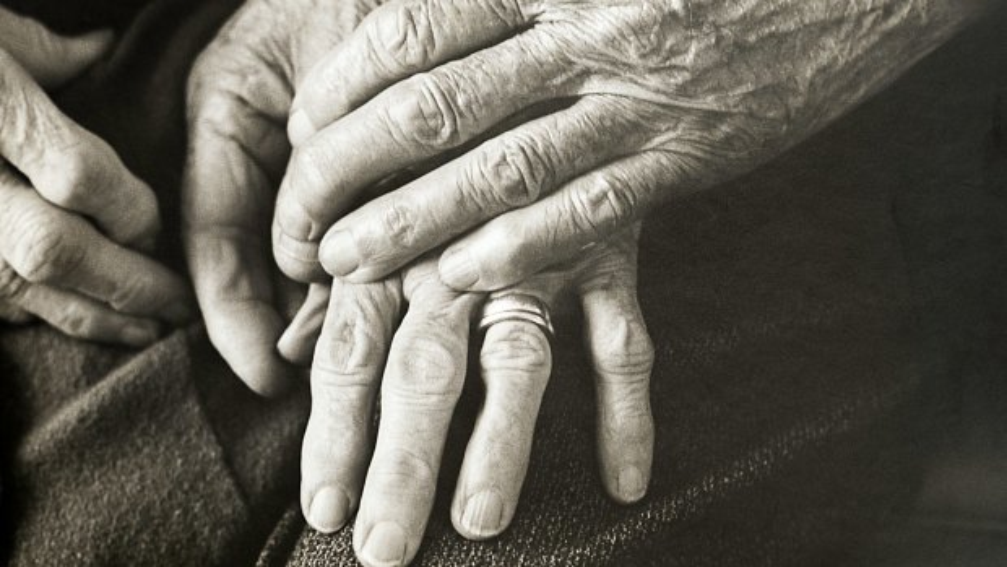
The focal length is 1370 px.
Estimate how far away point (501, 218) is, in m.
0.39
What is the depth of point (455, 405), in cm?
38.7
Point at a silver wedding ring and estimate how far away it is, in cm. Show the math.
Position in the image: (515, 311)
Opposite edges: (483, 307), (551, 317)
Size in the image = √((551 − 483)² + (317 − 307)²) = 69 px
True size ≈ 2.0 cm
Depth = focal length × true size ÷ size in the image = 1370 × 2.0 ÷ 69 = 39.7 cm
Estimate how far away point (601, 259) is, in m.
0.41
